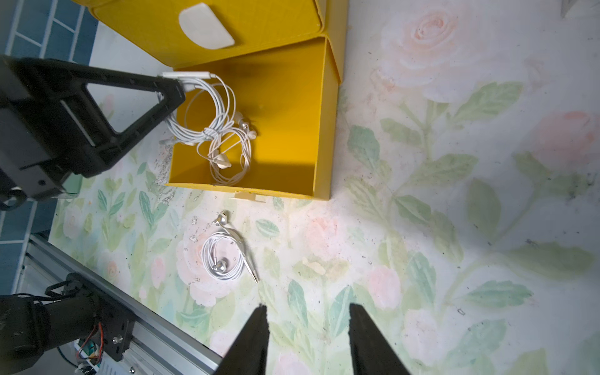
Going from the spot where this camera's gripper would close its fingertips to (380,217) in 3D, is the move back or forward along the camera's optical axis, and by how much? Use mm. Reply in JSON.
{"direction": "forward", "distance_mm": 124}

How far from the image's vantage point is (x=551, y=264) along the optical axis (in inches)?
6.71

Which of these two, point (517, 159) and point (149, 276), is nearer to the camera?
point (517, 159)

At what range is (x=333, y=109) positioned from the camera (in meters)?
0.230

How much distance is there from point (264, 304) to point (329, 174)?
16.6 cm

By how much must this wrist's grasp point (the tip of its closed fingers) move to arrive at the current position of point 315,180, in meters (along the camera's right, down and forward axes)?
(0.011, -0.062, 0.092)

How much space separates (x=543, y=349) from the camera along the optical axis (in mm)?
167

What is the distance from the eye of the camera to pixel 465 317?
186mm

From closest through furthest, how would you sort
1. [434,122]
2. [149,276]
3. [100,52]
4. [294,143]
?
[434,122]
[294,143]
[149,276]
[100,52]

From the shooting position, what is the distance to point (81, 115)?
0.412ft

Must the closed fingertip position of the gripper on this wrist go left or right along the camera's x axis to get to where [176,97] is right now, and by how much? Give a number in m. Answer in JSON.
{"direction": "left", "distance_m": 0.101}

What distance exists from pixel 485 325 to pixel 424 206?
4.14 inches

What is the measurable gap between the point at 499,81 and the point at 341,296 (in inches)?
9.70

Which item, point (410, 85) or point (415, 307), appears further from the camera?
point (410, 85)

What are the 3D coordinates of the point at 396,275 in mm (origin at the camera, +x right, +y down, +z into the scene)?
(93, 75, 209)

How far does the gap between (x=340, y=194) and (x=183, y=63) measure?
218 mm

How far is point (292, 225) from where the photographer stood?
10.00 inches

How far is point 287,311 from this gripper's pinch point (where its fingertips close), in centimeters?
17.0

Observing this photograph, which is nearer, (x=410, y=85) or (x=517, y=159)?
(x=517, y=159)

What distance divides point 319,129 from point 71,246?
1.827 ft

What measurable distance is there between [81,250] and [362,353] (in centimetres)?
56.6

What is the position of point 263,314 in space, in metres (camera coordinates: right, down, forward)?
(-0.017, 0.048, 0.089)

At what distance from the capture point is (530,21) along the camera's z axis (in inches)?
7.55

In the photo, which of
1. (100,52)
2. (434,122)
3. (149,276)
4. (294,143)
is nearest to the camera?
(434,122)

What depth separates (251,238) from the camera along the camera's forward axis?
0.274m

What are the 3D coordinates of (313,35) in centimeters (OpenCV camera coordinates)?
(0.9, -12.6, 17.9)

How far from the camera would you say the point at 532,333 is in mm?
170
